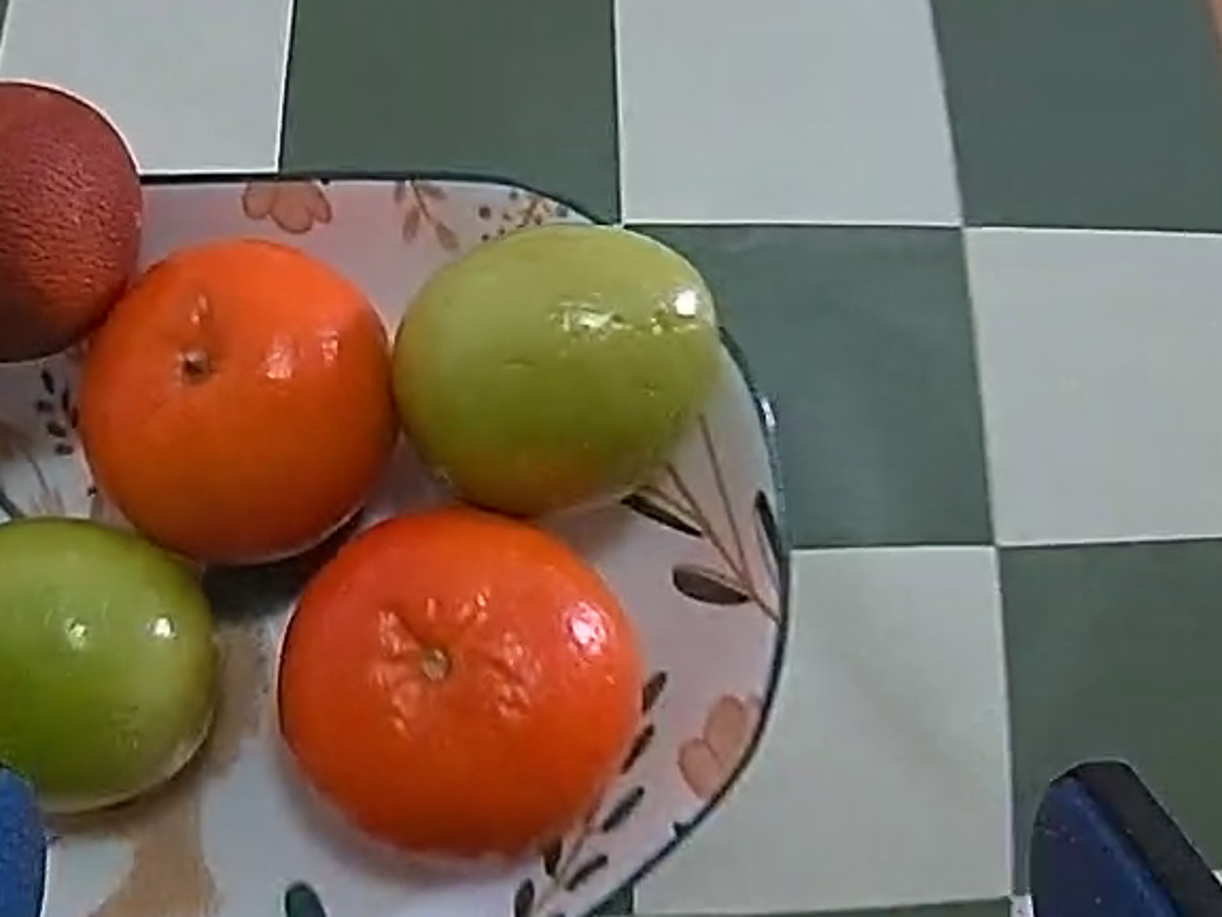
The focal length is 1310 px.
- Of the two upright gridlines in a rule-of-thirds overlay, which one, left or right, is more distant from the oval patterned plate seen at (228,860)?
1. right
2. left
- 1.
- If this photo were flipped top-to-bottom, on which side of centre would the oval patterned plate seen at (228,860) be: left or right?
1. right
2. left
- 2.
